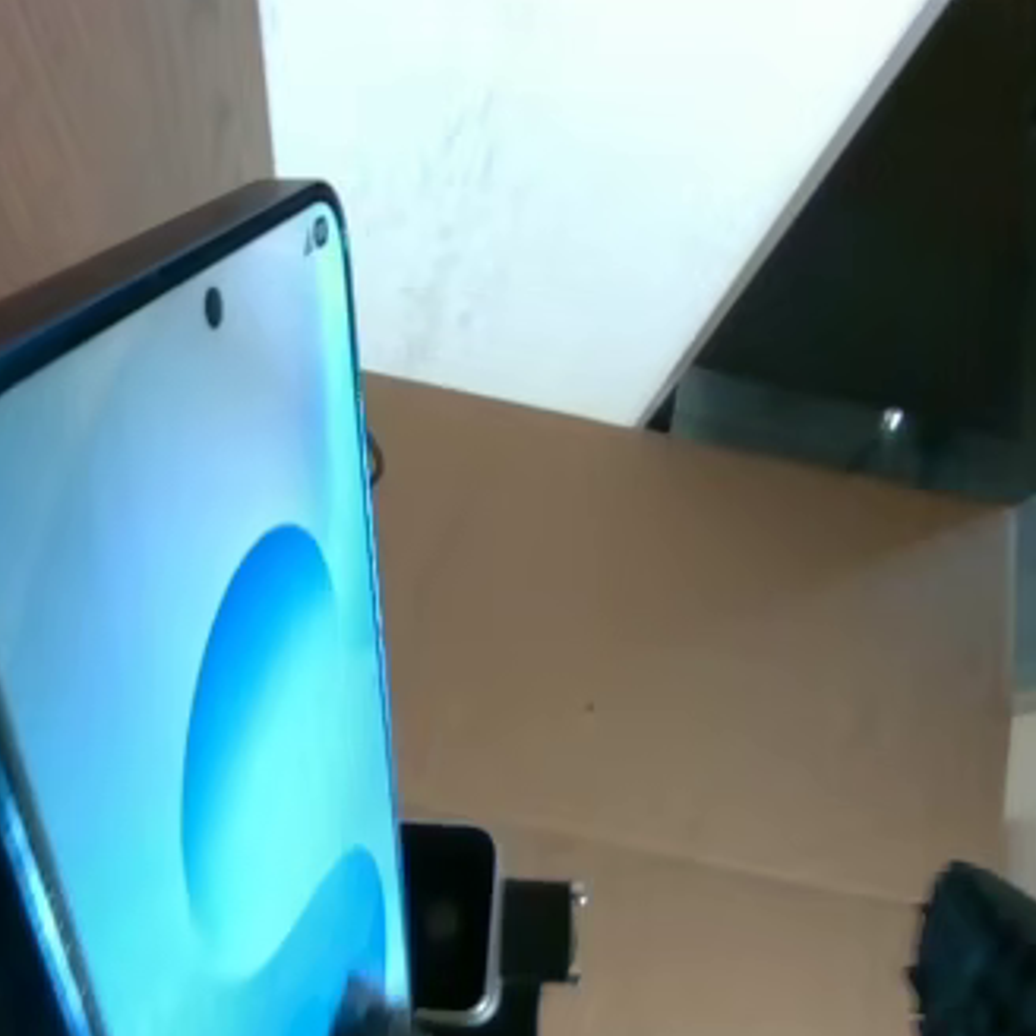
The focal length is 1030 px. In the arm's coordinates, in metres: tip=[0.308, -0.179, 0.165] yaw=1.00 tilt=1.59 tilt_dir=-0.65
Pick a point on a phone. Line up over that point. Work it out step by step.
Phone: at (96, 510)
Where the gripper would land: (208, 870)
Error right in the image ≈ 0.036 m (measured parallel to the ground, though from here the point appears left of the landing spot)
Error up in the image ≈ 0.003 m
Image right, in the arm's axes = (cos(yaw), sin(yaw)) = (cos(1.00), sin(1.00)) = (0.540, 0.841)
Image up, in the arm's axes = (-sin(yaw), cos(yaw)) = (-0.841, 0.540)
Move = error right × image right + error up × image up = 0.036 × (0.540, 0.841) + 0.003 × (-0.841, 0.540) = (0.017, 0.032) m
New position = tip + move = (0.308, -0.179) + (0.017, 0.032) = (0.325, -0.147) m
Distance to move = √(0.017² + 0.032²) = 0.036 m
Already lined up (within 0.02 m)? 0.036 ≥ 0.02, so no
